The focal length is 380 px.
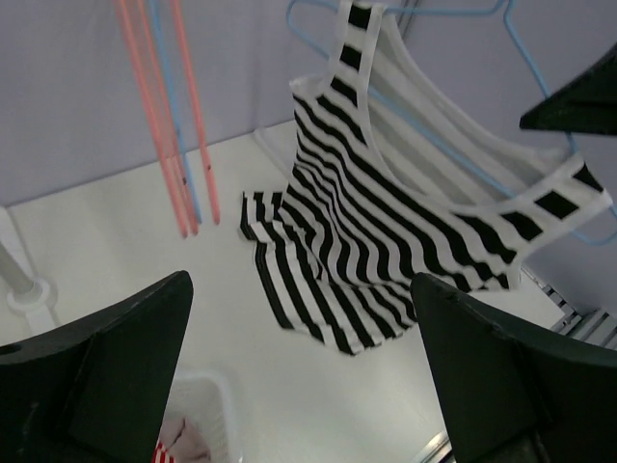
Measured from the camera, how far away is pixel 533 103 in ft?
2.362

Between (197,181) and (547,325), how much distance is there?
748mm

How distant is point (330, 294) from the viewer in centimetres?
67.0

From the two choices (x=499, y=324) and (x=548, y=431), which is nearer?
(x=548, y=431)

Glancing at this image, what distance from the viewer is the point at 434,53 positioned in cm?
84.7

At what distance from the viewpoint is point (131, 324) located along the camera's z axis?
0.326 ft

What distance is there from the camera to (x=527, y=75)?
709 millimetres

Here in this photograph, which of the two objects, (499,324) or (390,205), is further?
(390,205)

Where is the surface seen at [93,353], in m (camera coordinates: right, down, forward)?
(-0.048, 0.026, 0.082)

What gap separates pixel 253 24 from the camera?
66.6 centimetres

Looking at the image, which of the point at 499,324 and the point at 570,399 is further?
the point at 499,324

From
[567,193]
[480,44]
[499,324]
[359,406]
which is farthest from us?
[480,44]

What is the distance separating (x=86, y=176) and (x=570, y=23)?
900 mm

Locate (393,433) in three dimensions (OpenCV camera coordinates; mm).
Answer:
(126, 299, 561)

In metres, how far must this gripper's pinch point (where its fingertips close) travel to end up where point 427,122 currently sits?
0.286

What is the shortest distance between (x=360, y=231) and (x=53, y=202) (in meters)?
0.561

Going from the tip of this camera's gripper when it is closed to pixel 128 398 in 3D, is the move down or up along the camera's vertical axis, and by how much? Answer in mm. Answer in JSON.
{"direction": "down", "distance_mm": 24}

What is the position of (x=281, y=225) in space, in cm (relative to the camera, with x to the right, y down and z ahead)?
(-5.4, -1.9, 73.2)

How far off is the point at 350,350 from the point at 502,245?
338mm

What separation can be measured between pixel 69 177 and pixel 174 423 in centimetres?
48.8

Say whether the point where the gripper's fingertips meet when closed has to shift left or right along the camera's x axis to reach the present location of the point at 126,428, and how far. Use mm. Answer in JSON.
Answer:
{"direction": "left", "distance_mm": 46}

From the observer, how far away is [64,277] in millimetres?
603

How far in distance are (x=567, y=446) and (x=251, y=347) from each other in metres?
0.564

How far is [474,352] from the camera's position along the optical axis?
0.325 feet

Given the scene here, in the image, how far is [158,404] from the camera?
4.63 inches

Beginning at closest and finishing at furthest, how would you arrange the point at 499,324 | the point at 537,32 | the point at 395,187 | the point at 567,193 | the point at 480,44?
the point at 499,324, the point at 567,193, the point at 395,187, the point at 537,32, the point at 480,44

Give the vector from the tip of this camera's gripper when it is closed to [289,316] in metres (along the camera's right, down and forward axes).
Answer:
(-0.032, 0.119, 0.485)
